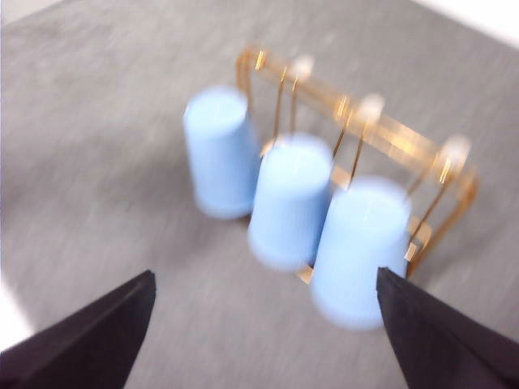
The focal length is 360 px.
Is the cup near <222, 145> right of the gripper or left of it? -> left
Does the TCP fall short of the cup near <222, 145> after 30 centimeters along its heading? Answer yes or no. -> No
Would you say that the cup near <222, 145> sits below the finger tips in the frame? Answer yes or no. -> No
